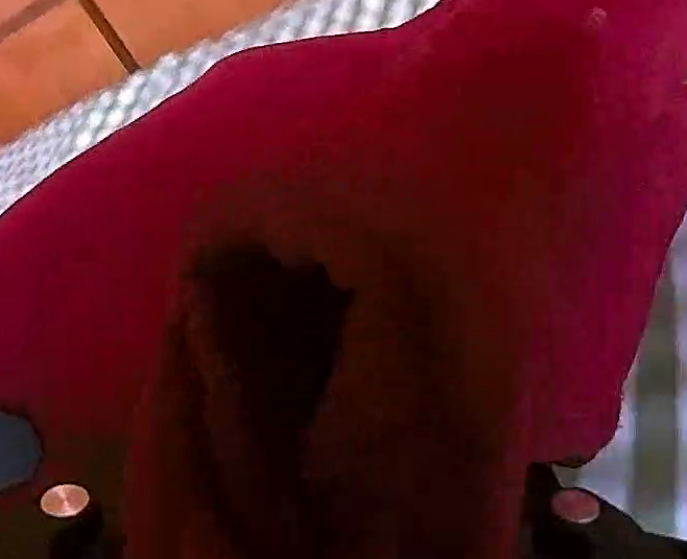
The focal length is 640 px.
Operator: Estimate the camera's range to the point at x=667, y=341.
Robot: 17.8 centimetres
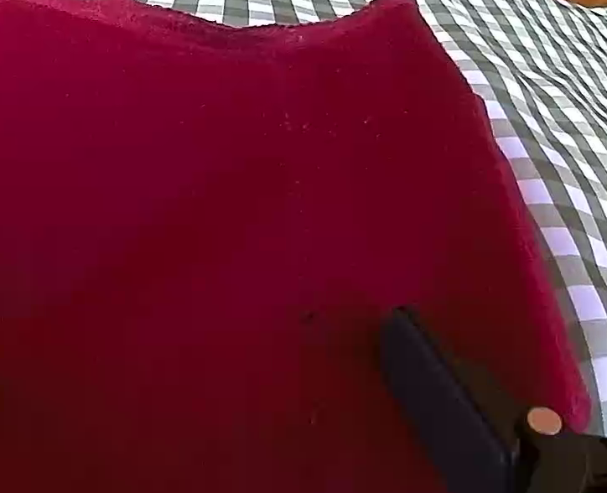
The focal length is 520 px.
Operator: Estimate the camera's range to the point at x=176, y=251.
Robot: 12.5 centimetres
